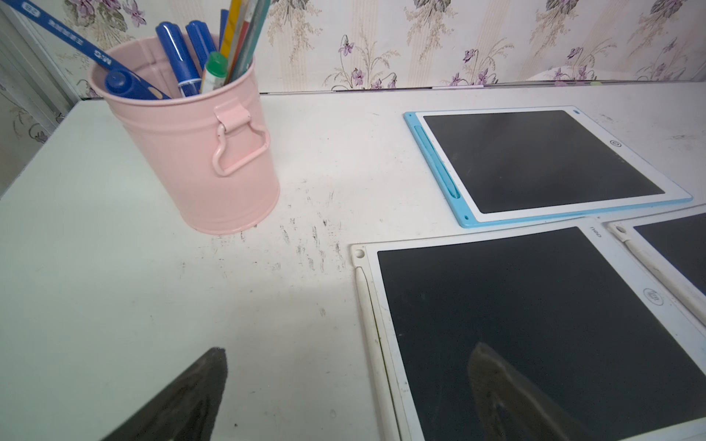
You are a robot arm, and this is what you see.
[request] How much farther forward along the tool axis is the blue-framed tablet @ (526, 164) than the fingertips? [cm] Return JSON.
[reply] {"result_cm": 23}
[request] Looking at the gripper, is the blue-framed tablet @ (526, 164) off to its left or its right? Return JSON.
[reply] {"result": "right"}
